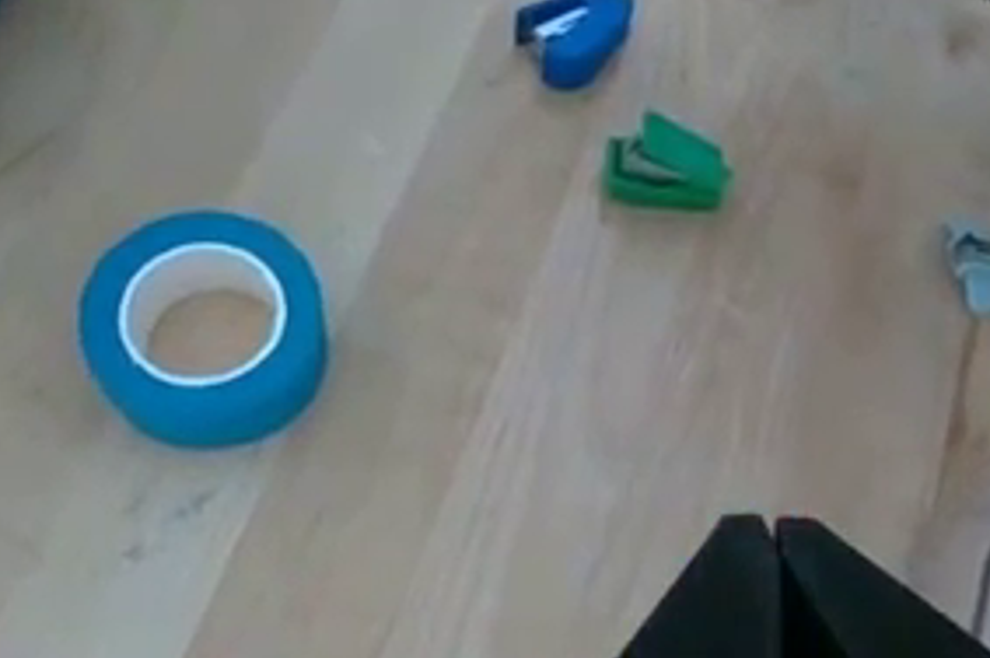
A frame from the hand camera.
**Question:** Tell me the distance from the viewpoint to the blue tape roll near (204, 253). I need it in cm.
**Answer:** The depth is 31.0 cm.

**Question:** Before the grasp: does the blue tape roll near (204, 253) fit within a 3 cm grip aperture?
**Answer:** No.

